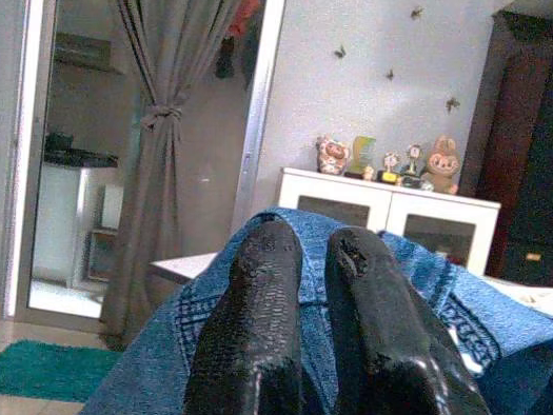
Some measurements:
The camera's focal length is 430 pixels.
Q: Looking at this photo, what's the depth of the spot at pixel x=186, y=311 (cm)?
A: Depth: 12.2 cm.
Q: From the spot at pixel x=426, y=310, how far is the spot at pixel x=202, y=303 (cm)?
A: About 7.0 cm.
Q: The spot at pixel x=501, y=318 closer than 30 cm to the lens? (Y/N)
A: Y
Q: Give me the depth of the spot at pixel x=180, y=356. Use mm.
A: I'd estimate 115 mm.
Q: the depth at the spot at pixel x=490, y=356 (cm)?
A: 10.2 cm from the camera.
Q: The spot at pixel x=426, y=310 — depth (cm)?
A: Close to 6.7 cm.
